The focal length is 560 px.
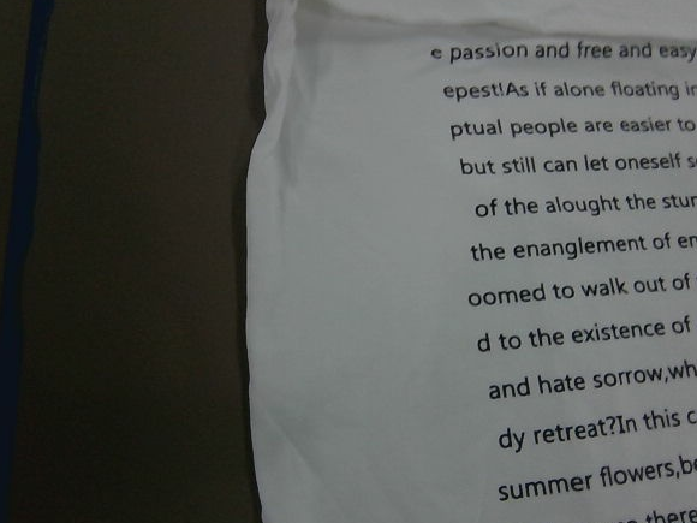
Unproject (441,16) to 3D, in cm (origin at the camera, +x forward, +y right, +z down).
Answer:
(29.7, 4.9, -13.0)

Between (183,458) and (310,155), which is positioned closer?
(183,458)

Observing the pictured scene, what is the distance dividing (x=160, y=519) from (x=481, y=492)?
13.6cm

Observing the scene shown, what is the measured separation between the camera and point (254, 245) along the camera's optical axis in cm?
25.2

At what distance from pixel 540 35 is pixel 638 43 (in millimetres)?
60

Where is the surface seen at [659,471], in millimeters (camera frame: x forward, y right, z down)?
(255, 145, 99)

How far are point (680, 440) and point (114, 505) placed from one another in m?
0.255

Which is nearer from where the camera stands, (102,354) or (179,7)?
(102,354)

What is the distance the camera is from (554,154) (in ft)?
0.943

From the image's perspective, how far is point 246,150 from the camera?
0.265 meters

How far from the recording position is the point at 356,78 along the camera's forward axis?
28.1 centimetres

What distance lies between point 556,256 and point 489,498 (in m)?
0.119

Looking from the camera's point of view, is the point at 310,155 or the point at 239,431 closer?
the point at 239,431

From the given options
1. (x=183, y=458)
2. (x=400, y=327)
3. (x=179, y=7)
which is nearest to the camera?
(x=183, y=458)

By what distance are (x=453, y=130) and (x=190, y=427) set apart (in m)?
0.187

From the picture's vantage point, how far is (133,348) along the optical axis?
23.8cm

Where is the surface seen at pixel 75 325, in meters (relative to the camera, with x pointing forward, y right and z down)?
(0.236, -0.114, 0.027)

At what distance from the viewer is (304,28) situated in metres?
0.282

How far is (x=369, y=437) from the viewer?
24.3 cm

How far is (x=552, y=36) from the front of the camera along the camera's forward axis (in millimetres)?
306

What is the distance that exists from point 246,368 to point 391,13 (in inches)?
7.64

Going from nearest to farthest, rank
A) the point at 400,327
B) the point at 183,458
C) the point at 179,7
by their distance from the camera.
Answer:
the point at 183,458 < the point at 400,327 < the point at 179,7

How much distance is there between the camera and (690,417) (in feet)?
0.863
